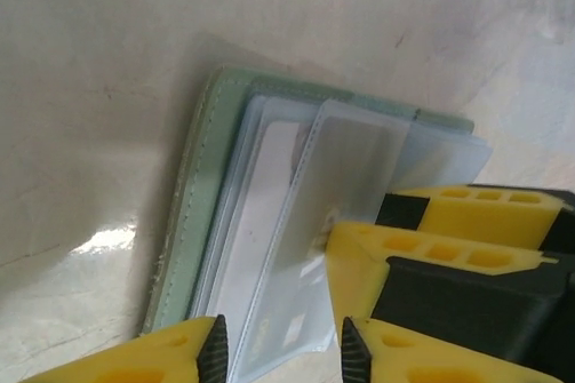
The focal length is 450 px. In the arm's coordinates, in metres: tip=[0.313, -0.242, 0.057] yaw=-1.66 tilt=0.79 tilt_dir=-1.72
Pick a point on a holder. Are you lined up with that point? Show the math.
Holder: at (202, 158)
Spot straight below the gripper: (196, 270)
Gap right in the image ≈ 0.005 m
Gap up in the image ≈ 0.029 m
Image right, in the arm's axes = (cos(yaw), sin(yaw)) = (cos(-1.66), sin(-1.66)) = (-0.089, -0.996)
Image up, in the arm's axes = (-sin(yaw), cos(yaw)) = (0.996, -0.089)
Move = gap right × image right + gap up × image up = 0.005 × (-0.089, -0.996) + 0.029 × (0.996, -0.089) = (0.028, -0.008) m
Target = tip + move = (0.313, -0.242) + (0.028, -0.008) = (0.341, -0.250) m
Distance to move = √(0.028² + (-0.008)²) = 0.029 m
Lined up (within 0.02 m)? 0.029 ≥ 0.02, so no
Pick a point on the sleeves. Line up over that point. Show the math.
Sleeves: at (357, 170)
Spot straight below the gripper: (196, 270)
Gap right in the image ≈ 0.066 m
Gap up in the image ≈ 0.003 m
Image right, in the arm's axes = (cos(yaw), sin(yaw)) = (cos(-1.66), sin(-1.66)) = (-0.089, -0.996)
Image up, in the arm's axes = (-sin(yaw), cos(yaw)) = (0.996, -0.089)
Move = gap right × image right + gap up × image up = 0.066 × (-0.089, -0.996) + 0.003 × (0.996, -0.089) = (-0.003, -0.066) m
Target = tip + move = (0.313, -0.242) + (-0.003, -0.066) = (0.310, -0.308) m
Distance to move = √((-0.003)² + (-0.066)²) = 0.066 m
Lined up before the move (within 0.02 m)? 0.066 ≥ 0.02, so no
